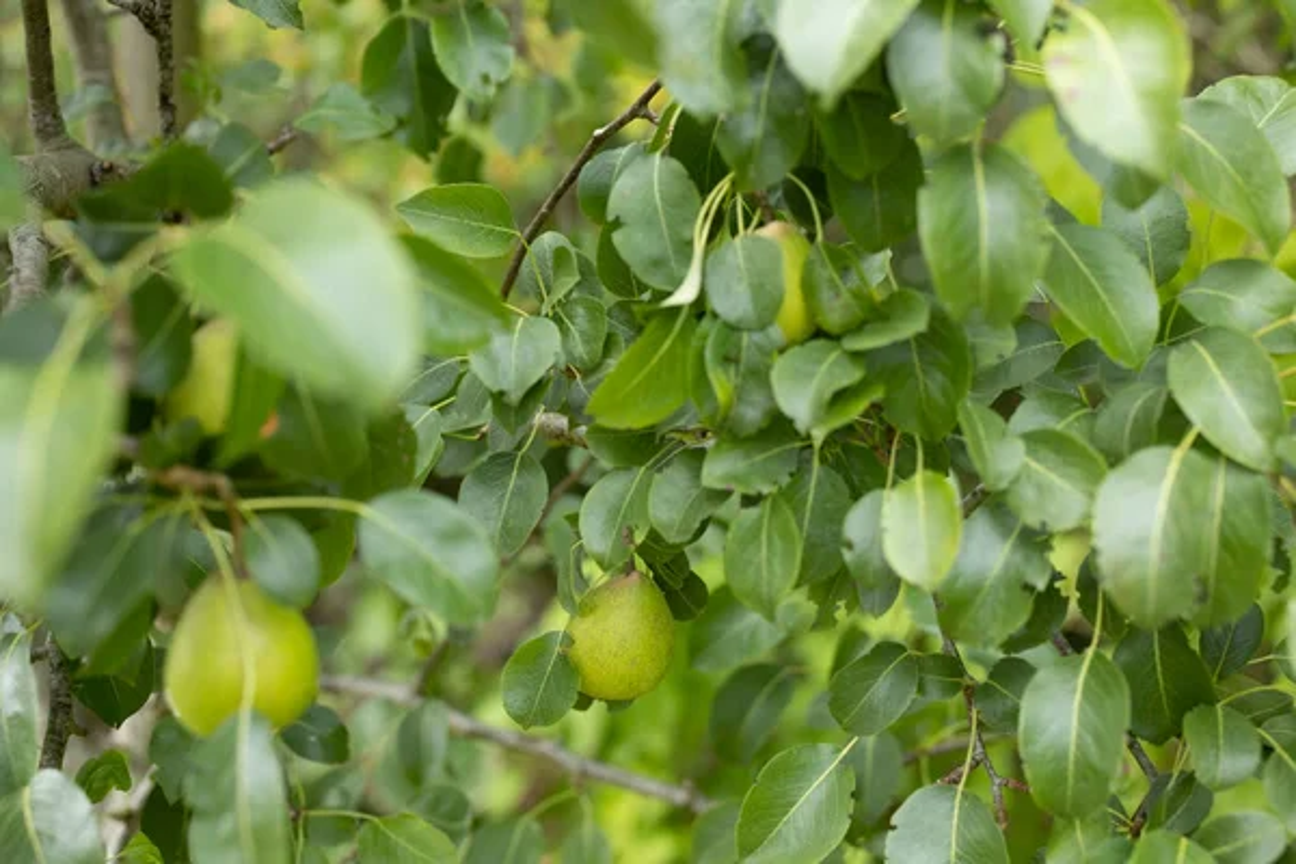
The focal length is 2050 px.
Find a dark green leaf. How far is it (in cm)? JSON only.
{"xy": [1074, 733], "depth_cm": 73.9}
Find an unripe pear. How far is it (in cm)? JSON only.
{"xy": [238, 657], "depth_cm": 66.7}
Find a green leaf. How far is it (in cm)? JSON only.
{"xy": [312, 290], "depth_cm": 56.7}
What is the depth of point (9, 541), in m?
0.550
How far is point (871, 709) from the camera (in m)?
0.870
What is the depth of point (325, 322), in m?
0.560
